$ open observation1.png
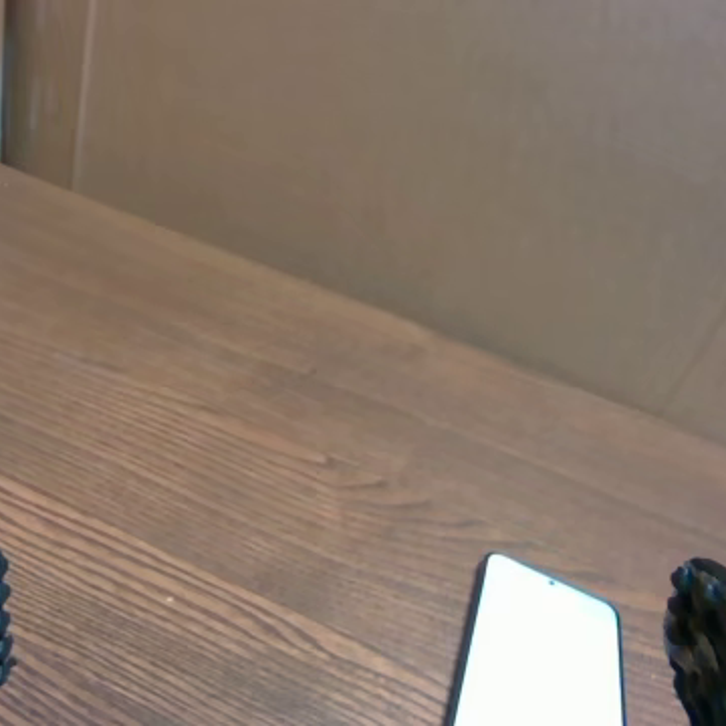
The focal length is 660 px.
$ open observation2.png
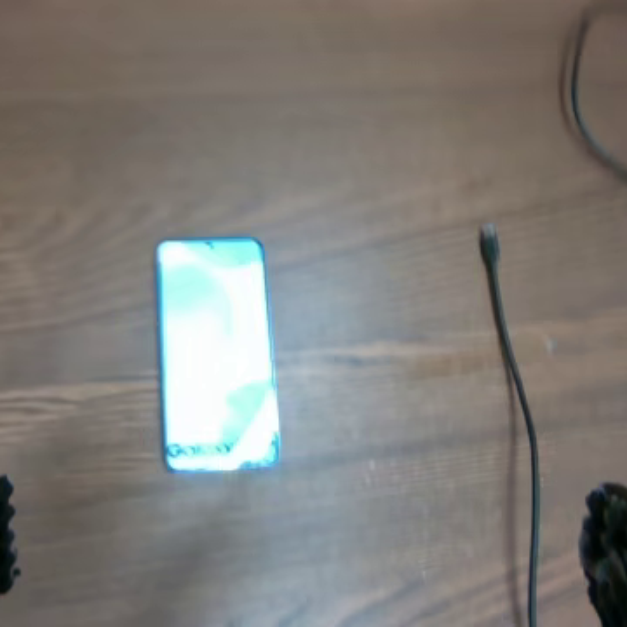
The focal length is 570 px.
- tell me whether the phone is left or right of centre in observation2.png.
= left
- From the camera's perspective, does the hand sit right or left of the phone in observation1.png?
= left
